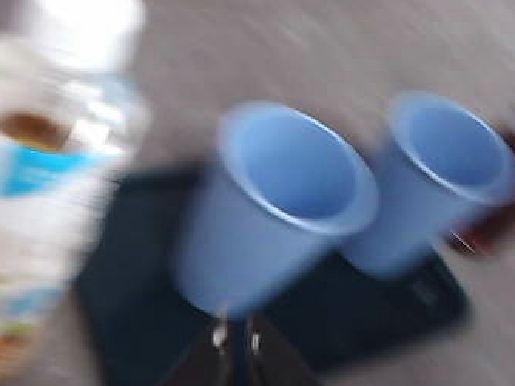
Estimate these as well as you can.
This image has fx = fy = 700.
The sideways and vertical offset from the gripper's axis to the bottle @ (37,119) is 6.5 centimetres left and 0.8 centimetres up.
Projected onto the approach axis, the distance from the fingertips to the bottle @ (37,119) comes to 10.9 centimetres.
